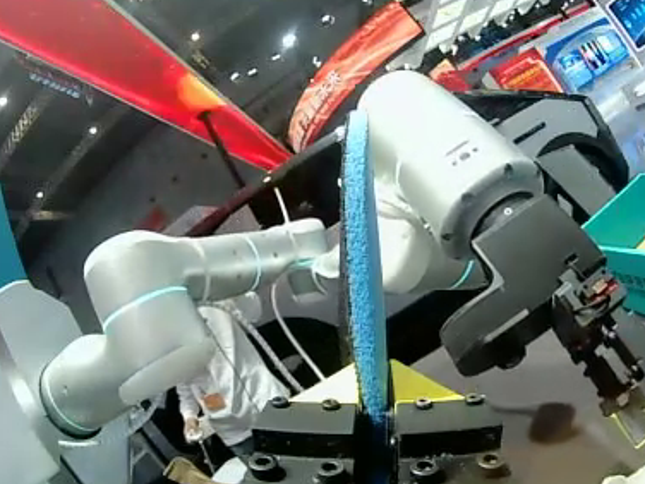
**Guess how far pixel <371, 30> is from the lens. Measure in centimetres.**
598.1 cm

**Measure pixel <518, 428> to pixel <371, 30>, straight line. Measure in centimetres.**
700.5 cm

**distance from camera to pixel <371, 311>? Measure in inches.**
3.8 in

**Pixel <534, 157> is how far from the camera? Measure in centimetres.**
244.2 cm

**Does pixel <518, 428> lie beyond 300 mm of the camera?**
yes

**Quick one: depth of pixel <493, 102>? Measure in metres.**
2.544 m

